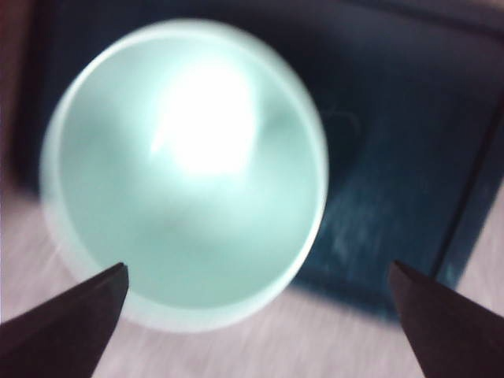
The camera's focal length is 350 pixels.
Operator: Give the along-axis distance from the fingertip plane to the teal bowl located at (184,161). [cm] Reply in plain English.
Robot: The teal bowl located at (184,161) is 8.4 cm ahead.
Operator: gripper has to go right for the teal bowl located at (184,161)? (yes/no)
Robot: No.
